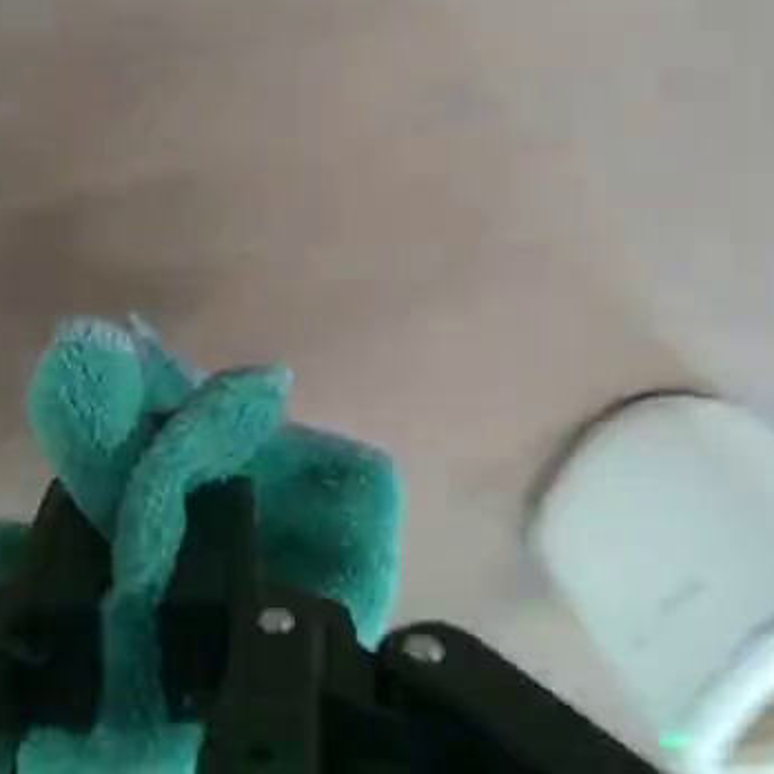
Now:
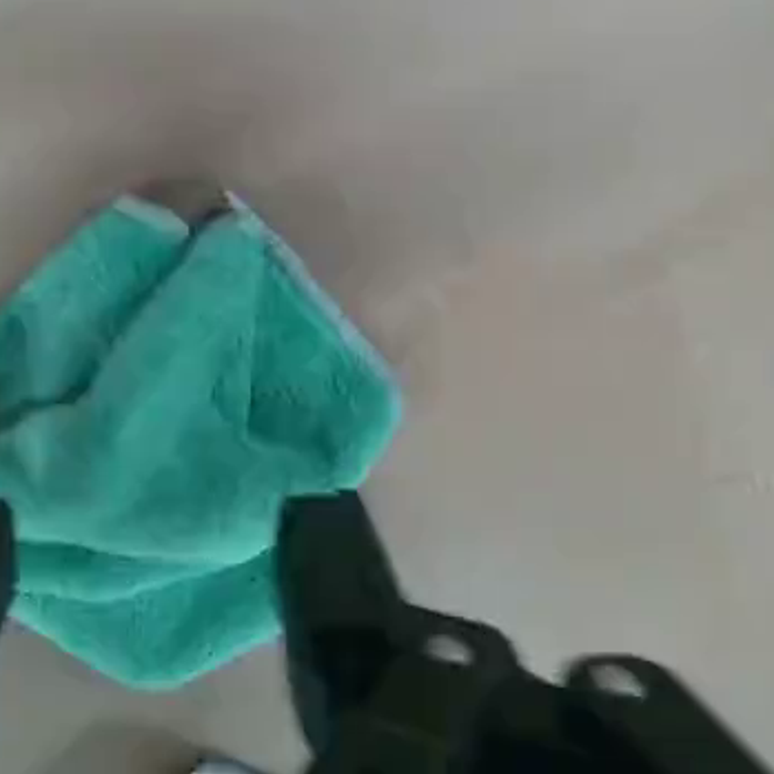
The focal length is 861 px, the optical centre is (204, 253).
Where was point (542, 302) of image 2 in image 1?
out of view
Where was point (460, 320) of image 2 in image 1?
out of view
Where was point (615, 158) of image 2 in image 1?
out of view
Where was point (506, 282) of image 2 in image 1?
out of view
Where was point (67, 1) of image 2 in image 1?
out of view
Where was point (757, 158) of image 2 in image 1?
out of view
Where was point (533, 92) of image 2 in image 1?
out of view
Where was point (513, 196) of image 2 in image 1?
out of view
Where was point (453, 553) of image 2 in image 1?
out of view
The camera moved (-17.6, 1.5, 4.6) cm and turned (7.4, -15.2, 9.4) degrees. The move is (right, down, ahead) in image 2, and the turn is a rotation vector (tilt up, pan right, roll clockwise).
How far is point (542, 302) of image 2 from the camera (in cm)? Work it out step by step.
Match in image 1: out of view, so can't triangulate
Depth by eye ≈ 24.0 cm
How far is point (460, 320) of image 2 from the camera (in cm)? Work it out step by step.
Match in image 1: out of view, so can't triangulate
Depth by eye ≈ 23.9 cm
